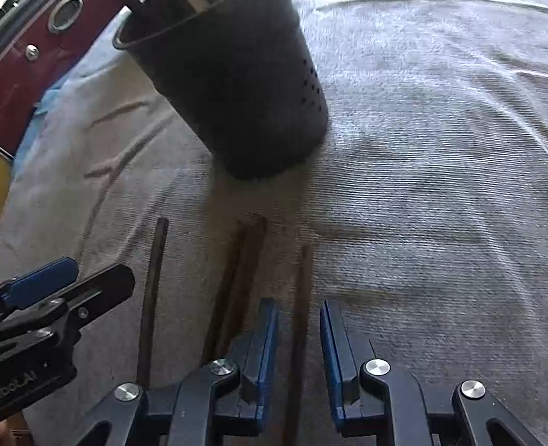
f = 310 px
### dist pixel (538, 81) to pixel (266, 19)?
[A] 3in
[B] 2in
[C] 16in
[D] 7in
[D] 7in

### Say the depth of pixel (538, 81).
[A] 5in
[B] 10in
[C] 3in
[A] 5in

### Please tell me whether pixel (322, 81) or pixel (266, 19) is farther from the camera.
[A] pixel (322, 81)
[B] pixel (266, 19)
[A] pixel (322, 81)

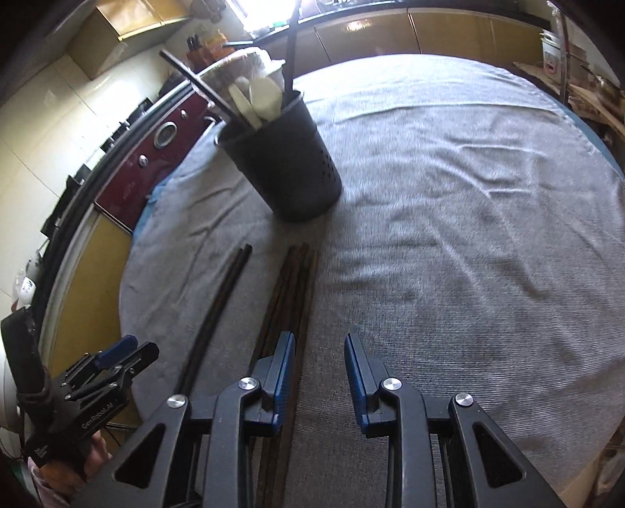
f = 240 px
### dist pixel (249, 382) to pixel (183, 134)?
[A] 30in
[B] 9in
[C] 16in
[A] 30in

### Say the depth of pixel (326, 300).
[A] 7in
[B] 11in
[A] 7in

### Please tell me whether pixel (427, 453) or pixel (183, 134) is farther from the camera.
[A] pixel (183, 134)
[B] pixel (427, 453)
[A] pixel (183, 134)

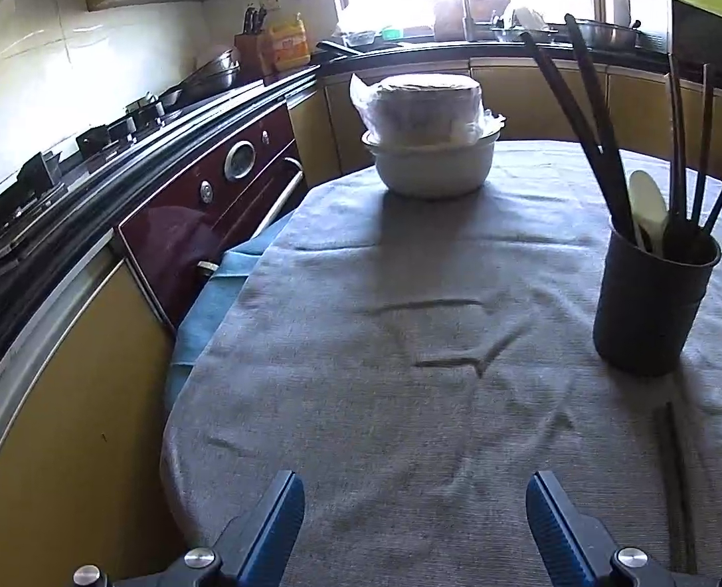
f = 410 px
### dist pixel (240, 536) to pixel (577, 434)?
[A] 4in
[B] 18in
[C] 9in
[C] 9in

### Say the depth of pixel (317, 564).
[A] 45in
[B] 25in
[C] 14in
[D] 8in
[D] 8in

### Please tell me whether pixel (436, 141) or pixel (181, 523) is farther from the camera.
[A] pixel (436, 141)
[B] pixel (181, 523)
[A] pixel (436, 141)

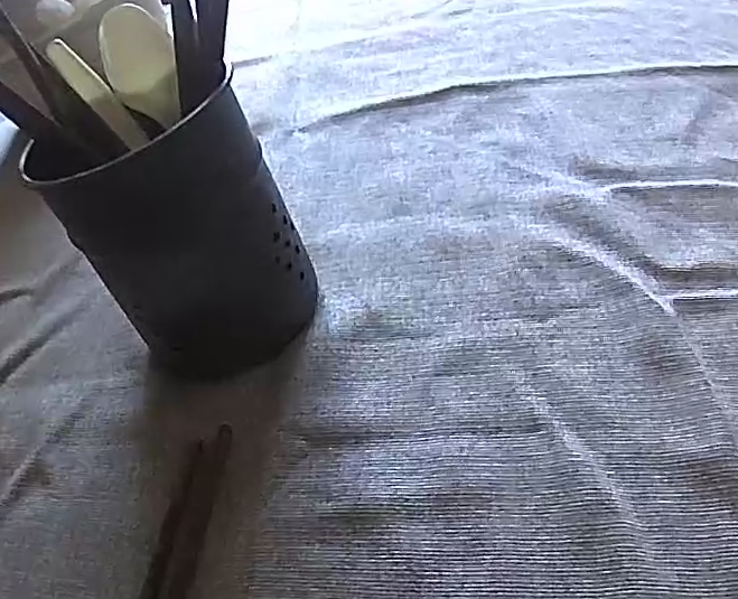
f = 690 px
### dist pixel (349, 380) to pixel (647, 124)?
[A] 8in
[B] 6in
[A] 8in

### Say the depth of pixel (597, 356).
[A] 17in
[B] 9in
[B] 9in

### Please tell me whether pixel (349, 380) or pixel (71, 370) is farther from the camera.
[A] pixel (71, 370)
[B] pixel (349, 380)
[A] pixel (71, 370)

